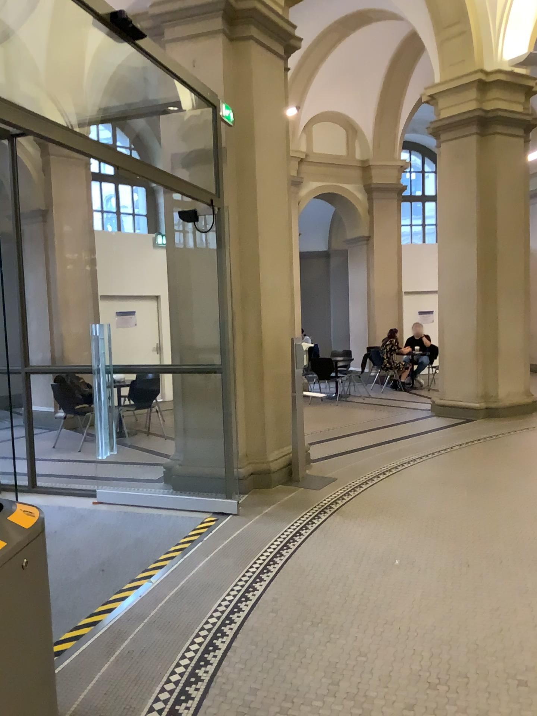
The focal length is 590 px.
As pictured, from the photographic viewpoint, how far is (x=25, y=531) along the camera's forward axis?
5.40ft

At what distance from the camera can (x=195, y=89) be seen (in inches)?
176

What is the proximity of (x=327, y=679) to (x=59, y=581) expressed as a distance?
1792mm

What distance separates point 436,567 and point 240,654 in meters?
1.40

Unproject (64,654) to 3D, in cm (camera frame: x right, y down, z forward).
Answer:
(-95, 139, 276)

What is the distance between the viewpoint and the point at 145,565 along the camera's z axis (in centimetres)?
375

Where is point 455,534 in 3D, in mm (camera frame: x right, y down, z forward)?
(1269, 1215, 4051)

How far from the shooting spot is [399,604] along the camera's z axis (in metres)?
3.13

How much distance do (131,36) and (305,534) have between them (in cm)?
336

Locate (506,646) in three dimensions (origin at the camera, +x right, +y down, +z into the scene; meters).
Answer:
(1.08, 1.33, 2.72)

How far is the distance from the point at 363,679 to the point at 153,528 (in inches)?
87.6

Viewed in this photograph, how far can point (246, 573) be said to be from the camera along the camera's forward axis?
3.56m

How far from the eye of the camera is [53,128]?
2807mm

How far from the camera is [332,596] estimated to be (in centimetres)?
325

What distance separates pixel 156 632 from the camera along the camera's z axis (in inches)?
116

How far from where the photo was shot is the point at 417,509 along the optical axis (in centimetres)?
457
